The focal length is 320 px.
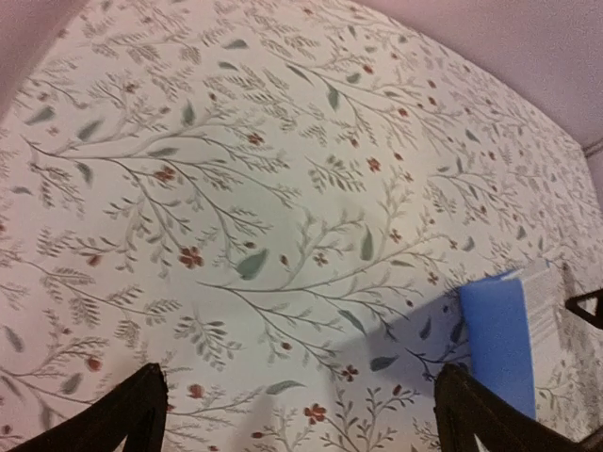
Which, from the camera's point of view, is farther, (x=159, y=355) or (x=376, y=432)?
(x=376, y=432)

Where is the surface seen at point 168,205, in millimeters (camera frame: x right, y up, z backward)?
(-108, 13, -250)

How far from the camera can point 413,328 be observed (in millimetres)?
287

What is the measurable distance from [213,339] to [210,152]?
0.529 ft

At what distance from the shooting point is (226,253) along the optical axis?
254mm

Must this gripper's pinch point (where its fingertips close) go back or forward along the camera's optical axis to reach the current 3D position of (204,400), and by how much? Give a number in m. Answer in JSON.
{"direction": "forward", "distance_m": 0.119}

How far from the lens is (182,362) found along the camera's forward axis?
0.708 ft

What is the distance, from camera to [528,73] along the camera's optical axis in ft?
1.682

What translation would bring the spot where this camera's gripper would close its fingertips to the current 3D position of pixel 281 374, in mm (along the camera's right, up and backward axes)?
(-15, -70, -144)

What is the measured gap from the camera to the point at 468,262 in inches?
13.31

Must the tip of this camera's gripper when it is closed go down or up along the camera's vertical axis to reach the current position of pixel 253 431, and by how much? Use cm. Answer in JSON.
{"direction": "down", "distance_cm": 11.3}

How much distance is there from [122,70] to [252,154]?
0.171 meters

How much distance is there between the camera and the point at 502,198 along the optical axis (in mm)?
401

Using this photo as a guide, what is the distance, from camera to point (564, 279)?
1.347 feet

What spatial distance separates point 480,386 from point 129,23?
440 mm

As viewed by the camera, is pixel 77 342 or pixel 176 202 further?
pixel 176 202

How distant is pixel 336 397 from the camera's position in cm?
24.3

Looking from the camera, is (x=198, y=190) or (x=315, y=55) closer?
(x=198, y=190)

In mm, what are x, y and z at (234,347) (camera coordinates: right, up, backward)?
(-50, -97, -232)

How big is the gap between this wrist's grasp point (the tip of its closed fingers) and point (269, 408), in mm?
164

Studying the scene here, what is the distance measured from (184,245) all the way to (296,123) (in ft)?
0.543

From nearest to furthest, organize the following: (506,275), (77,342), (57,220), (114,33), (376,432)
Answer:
(77,342)
(57,220)
(376,432)
(114,33)
(506,275)

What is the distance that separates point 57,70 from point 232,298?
303 millimetres

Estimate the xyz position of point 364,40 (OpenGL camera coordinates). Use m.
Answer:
(0.095, 0.264, -0.411)

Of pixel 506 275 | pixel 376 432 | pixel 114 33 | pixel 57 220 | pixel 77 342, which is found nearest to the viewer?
pixel 77 342

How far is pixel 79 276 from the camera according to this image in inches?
8.20

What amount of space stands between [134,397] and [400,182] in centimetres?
32.3
